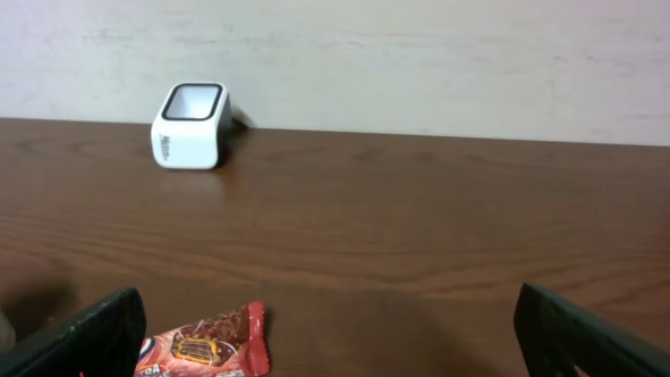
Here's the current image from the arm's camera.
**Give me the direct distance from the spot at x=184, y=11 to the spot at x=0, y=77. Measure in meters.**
approx 0.37 m

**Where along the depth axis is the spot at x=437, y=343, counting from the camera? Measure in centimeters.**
28 cm.

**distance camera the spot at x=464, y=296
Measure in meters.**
Roughly 0.31 m from the viewpoint.

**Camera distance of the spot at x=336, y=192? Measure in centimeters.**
Looks like 45 cm.

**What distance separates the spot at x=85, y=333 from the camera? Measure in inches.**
Maybe 3 in.

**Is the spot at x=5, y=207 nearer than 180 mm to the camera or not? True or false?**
False

